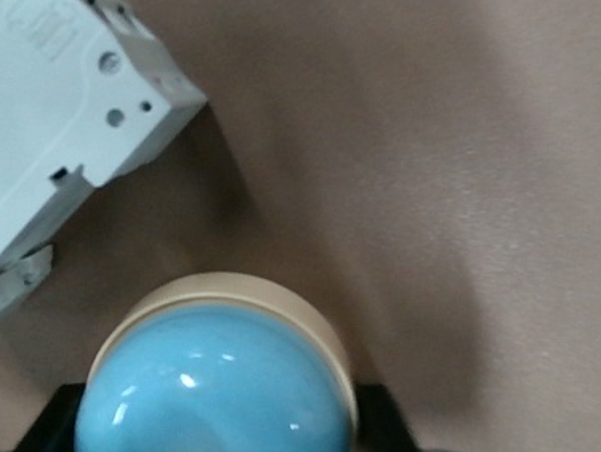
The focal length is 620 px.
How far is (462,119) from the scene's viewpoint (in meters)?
0.14

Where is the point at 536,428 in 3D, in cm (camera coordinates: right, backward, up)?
(5.5, -15.3, -4.8)

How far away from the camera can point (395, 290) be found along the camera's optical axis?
14.6 centimetres

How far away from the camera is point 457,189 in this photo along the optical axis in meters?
0.14

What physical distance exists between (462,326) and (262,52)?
7.8 cm

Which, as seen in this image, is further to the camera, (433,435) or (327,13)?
(433,435)

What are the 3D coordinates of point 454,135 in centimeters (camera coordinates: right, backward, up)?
(3.4, -13.8, 2.0)

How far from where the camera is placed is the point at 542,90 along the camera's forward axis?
13.5cm

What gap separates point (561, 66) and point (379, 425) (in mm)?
86

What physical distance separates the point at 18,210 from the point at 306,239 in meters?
0.06

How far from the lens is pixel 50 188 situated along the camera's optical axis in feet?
0.35

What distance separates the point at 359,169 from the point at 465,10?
0.134ft

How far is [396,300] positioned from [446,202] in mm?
25

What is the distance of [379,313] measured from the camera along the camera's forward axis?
14.8 centimetres

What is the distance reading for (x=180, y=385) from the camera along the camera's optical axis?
122mm

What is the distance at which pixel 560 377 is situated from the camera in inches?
5.89

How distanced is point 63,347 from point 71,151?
0.07m

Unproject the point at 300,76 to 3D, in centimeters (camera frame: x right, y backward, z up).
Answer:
(0.0, -13.6, 3.3)

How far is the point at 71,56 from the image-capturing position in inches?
4.05

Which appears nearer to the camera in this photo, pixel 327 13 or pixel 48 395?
pixel 327 13
